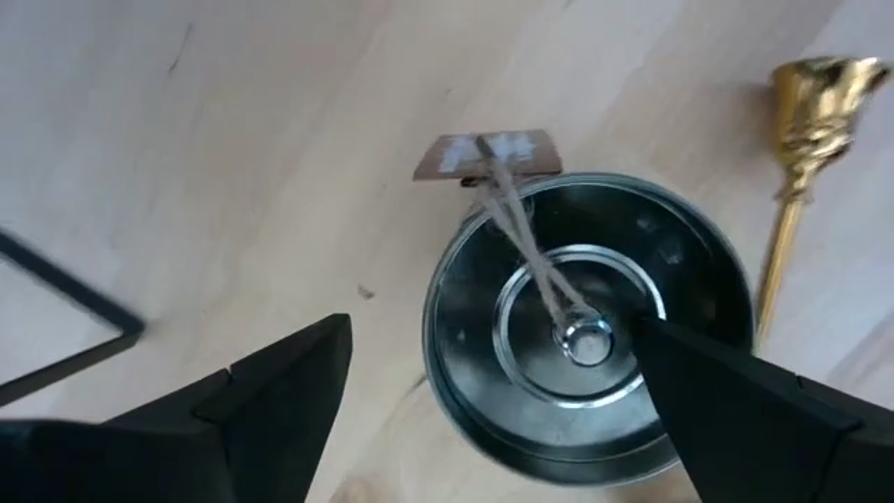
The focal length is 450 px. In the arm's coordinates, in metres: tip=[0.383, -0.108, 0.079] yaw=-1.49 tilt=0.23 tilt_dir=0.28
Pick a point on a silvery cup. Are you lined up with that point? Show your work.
Silvery cup: pixel (587, 329)
Going straight down, the gripper lands at: (491, 320)
Gap right in the picture ≈ 0.023 m
Gap up in the picture ≈ 0.001 m
Picture right, in the arm's axes = (cos(yaw), sin(yaw)) = (cos(-1.49), sin(-1.49)) = (0.081, -0.997)
Picture up, in the arm's axes = (-sin(yaw), cos(yaw)) = (0.997, 0.081)
Move = gap right * picture right + gap up * picture up = 0.023 * (0.081, -0.997) + 0.001 * (0.997, 0.081) = (0.003, -0.023) m
New position = tip + move = (0.383, -0.108) + (0.003, -0.023) = (0.386, -0.131) m
Length of the move = sqrt(0.003^2 + (-0.023)^2) = 0.023 m
Lined up (within 0.02 m)? 0.023 >= 0.02, so no
